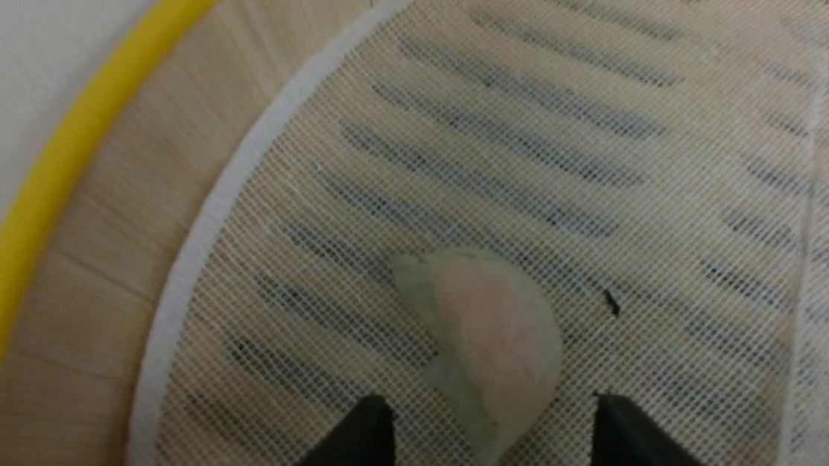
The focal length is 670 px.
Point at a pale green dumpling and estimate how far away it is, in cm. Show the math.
Location: (474, 298)
Edge pixels: (457, 249), (521, 435)
Span in the image = √((521 − 457)² + (435 − 249)²) = 197 px
True span ≈ 4.1 cm
Depth = focal length × true span / span in the image = 670 × 4.1 / 197 = 13.9 cm
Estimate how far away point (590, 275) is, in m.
0.14
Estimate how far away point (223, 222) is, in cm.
14.4
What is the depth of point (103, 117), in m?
0.11
